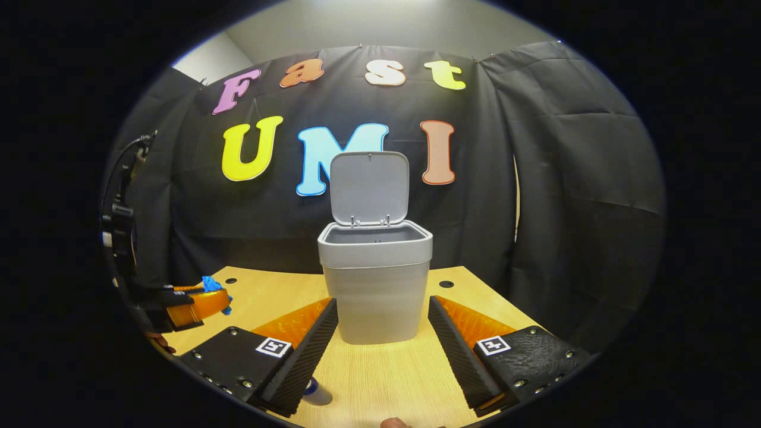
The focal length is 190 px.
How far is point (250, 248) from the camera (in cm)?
66.0
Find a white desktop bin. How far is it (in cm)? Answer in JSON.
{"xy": [373, 245], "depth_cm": 28.4}
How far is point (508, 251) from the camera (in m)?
0.74
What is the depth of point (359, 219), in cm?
46.4
